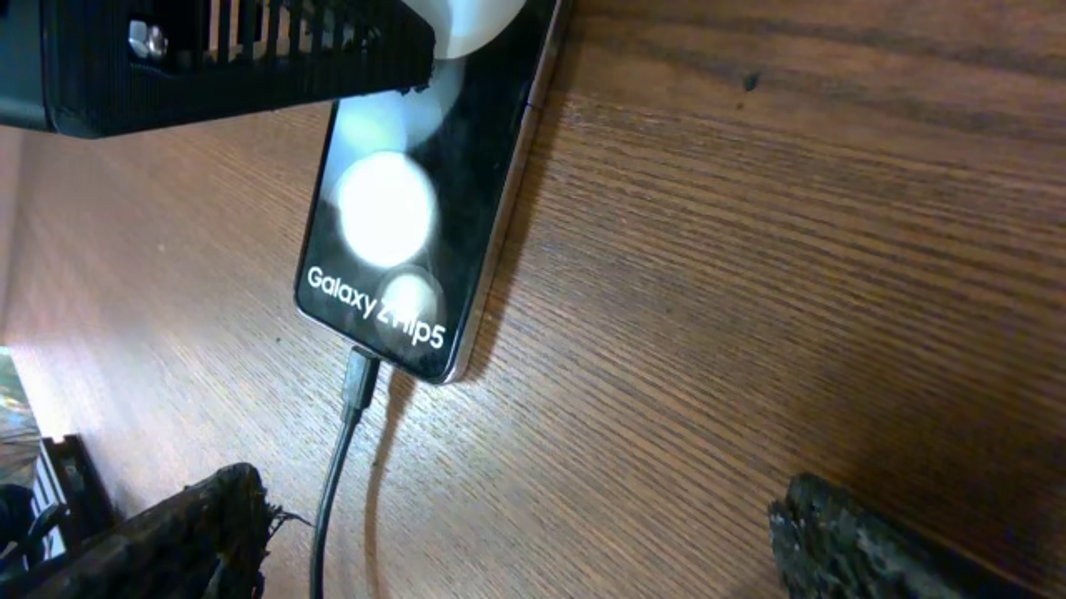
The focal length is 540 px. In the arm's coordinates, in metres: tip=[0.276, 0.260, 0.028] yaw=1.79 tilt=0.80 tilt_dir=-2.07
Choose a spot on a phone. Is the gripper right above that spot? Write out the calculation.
Phone: pixel (427, 147)
Going straight down, the gripper lands at: (635, 456)
Offset right in the image: about -0.059 m
Offset up in the image: about 0.084 m
Image right, in the arm's axes = (cos(yaw), sin(yaw)) = (cos(1.79), sin(1.79)) = (-0.217, 0.976)
Image up, in the arm's axes = (-sin(yaw), cos(yaw)) = (-0.976, -0.217)
Move = offset right * image right + offset up * image up = -0.059 * (-0.217, 0.976) + 0.084 * (-0.976, -0.217) = (-0.069, -0.076) m
Goal = tip + move = (0.276, 0.260) + (-0.069, -0.076) = (0.207, 0.184) m
Distance to move = sqrt((-0.069)^2 + (-0.076)^2) = 0.103 m
Lined up (within 0.02 m)? 0.103 >= 0.02, so no
